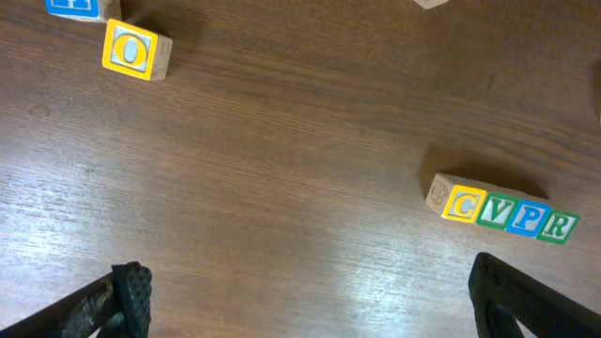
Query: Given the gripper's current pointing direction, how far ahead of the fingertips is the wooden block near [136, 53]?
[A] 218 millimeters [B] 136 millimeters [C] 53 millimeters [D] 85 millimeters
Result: B
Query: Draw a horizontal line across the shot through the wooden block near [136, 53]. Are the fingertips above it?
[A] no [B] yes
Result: A
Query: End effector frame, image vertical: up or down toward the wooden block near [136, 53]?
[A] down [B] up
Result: B
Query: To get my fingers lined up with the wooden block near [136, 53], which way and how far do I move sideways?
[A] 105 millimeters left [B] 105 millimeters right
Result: A
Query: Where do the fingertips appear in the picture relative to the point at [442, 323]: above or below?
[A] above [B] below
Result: A
